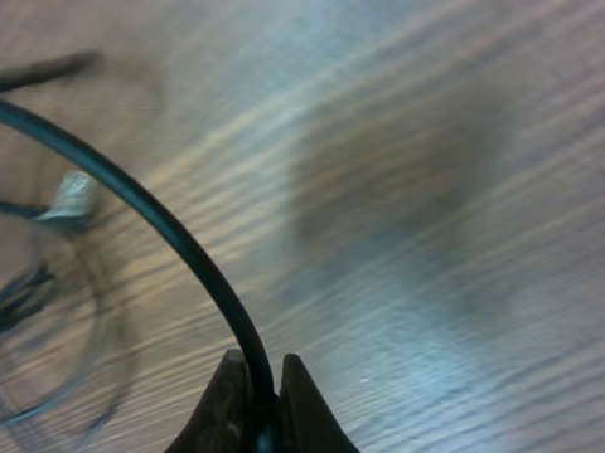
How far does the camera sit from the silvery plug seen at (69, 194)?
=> 19.9 cm.
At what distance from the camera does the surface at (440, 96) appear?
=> 16.7 cm.
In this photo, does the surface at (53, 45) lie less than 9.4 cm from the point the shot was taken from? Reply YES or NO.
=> NO.
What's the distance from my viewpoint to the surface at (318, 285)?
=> 19.7 cm.
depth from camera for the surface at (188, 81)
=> 17.6 cm.
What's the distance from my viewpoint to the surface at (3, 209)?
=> 20.6 cm.
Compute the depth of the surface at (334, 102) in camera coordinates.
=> 17.2 cm.
